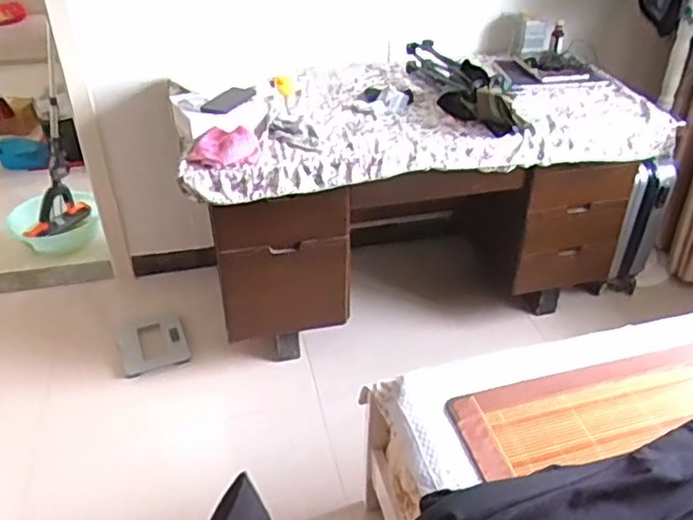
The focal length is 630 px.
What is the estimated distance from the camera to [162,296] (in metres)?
2.363

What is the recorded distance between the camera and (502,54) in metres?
2.195

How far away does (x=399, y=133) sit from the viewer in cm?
169.6

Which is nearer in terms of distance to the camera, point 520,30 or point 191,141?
point 191,141

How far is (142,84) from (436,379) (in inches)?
53.15

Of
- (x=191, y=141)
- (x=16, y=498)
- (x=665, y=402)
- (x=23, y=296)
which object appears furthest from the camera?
(x=23, y=296)

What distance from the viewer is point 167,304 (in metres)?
2.317

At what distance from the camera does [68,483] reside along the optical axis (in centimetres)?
205.8

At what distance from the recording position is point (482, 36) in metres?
2.191

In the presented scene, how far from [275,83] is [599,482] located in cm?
138.1

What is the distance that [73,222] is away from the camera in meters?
2.640

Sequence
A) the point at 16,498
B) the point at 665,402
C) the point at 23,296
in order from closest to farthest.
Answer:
the point at 665,402, the point at 16,498, the point at 23,296

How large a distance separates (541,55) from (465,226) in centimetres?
65.0

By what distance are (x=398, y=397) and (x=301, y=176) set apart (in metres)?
0.597

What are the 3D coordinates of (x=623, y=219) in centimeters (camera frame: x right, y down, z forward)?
(93.9, -13.8, 210.2)

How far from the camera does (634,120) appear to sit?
1.825 metres

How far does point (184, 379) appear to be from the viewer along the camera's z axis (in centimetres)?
217.4

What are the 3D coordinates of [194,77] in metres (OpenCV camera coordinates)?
(-0.479, -0.579, 2.016)

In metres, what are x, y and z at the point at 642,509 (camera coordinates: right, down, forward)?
(0.468, 0.394, 0.978)

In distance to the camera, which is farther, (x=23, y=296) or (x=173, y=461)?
(x=23, y=296)

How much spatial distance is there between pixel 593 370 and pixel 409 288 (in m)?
1.083

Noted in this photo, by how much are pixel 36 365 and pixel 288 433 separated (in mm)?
1137
